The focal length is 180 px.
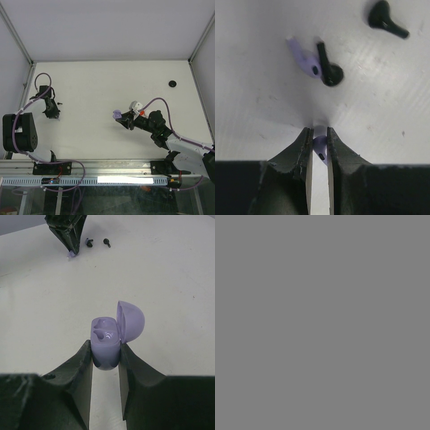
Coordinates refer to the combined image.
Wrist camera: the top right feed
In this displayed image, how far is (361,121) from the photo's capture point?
0.15 meters

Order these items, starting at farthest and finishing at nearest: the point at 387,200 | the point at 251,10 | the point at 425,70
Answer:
the point at 425,70 → the point at 251,10 → the point at 387,200

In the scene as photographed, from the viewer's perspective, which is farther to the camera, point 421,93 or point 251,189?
point 421,93

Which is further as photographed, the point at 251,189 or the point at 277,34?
the point at 277,34

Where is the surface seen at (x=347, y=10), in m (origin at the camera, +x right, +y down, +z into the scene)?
(0.015, -0.061, 0.111)

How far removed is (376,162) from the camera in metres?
0.18

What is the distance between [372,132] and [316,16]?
0.11 m

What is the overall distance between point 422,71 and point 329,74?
2.90 inches

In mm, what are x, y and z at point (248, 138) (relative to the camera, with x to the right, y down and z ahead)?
(-66, 27, 154)

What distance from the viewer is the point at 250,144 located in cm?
15.7

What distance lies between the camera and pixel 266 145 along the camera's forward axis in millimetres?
159

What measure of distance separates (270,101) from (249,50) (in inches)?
1.58

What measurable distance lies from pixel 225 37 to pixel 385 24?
10.2 centimetres

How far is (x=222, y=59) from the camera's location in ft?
0.39

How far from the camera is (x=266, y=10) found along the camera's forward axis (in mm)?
107

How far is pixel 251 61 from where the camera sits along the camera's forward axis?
0.12 m

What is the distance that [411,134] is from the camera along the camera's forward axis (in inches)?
6.54
